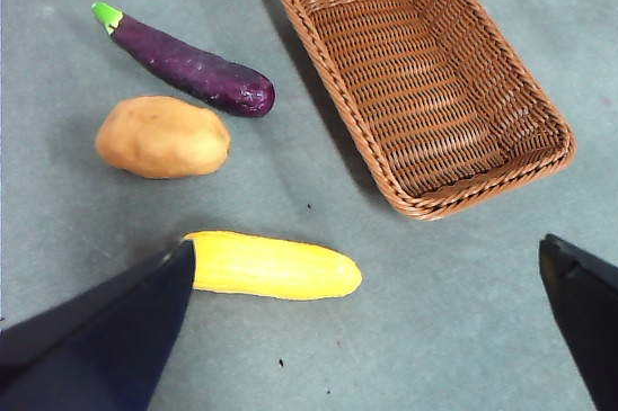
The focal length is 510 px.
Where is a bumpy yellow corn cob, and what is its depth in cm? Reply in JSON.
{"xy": [234, 261], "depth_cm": 34.7}
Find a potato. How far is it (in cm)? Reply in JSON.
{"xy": [153, 135], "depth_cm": 36.5}
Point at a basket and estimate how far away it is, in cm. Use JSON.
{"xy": [452, 124], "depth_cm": 50.2}
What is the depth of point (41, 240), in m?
0.362
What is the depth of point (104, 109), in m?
0.426
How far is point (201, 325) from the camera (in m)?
0.359
